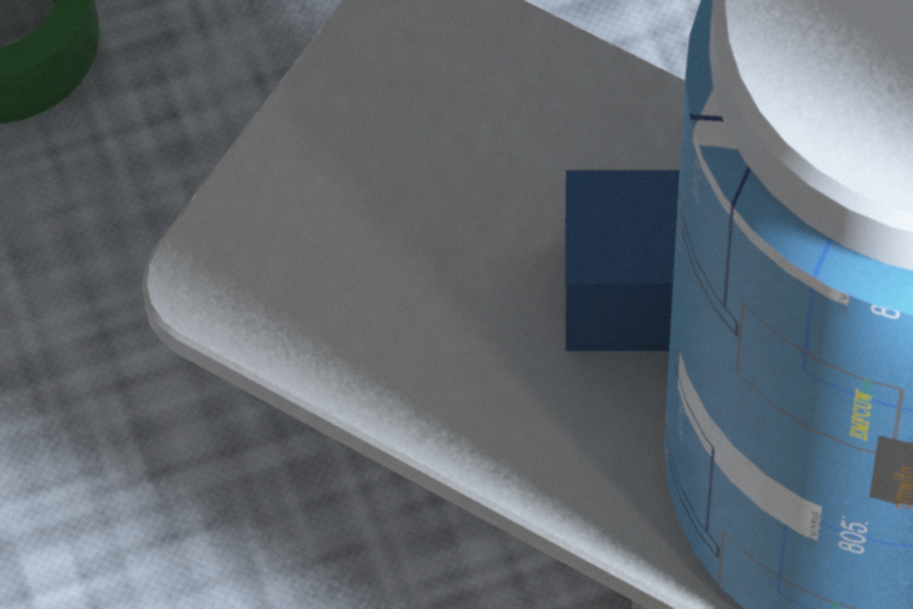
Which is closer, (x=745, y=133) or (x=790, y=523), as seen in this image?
(x=745, y=133)

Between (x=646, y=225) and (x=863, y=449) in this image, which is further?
(x=646, y=225)

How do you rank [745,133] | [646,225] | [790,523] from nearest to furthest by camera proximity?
[745,133] → [790,523] → [646,225]

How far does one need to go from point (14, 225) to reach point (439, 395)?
6.53 inches

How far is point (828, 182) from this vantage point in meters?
0.637

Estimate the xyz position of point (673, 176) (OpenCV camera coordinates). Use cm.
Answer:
(4.1, -2.4, 78.5)

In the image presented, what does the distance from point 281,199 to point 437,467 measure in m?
0.067

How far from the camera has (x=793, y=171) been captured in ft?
2.098

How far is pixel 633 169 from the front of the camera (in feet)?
2.677

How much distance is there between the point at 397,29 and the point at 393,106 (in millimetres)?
18

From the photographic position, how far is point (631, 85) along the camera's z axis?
82.6cm

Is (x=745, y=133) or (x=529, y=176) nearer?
(x=745, y=133)

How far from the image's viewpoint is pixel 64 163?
0.932 meters

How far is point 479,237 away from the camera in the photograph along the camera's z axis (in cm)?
80.9

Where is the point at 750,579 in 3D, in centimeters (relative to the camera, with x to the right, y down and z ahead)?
(5.3, 4.9, 75.0)

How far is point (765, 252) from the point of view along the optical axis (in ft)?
2.156

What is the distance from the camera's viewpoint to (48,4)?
37.53 inches

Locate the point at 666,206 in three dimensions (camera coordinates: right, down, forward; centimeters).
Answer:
(3.9, -1.8, 78.2)

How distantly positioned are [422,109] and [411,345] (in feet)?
0.175

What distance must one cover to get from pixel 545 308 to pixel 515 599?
0.317 ft

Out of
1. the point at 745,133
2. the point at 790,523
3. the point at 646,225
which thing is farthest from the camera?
the point at 646,225

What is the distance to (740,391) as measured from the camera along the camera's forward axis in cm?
69.9

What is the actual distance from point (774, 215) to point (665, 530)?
0.445 feet
